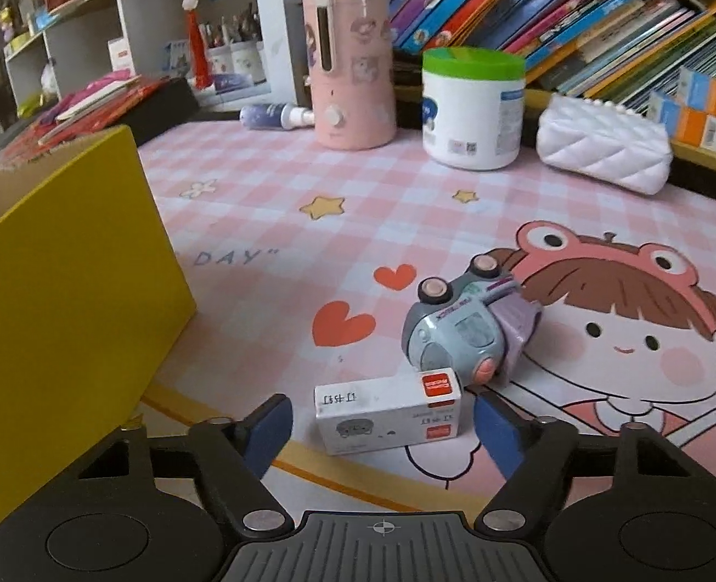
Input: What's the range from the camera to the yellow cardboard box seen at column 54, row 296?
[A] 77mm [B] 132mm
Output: B
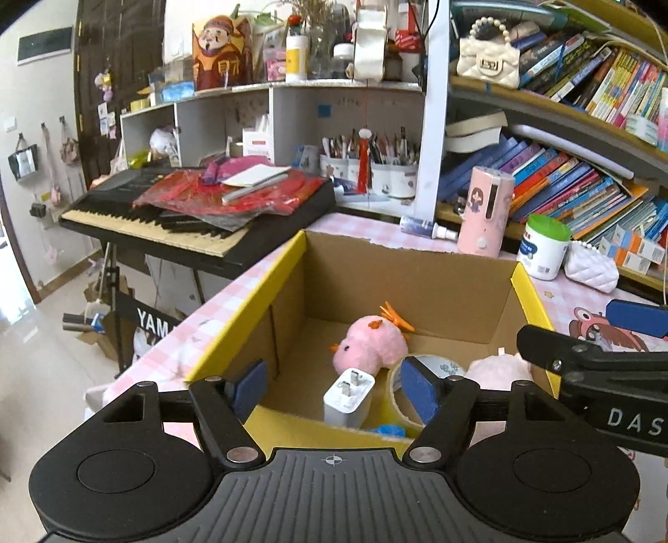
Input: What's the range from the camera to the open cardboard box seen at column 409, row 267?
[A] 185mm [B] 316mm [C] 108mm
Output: B
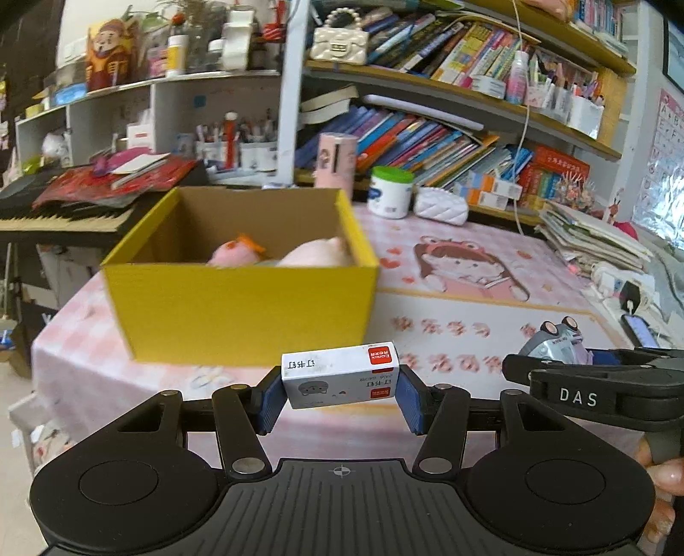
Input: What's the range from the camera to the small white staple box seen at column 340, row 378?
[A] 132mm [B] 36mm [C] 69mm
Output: A
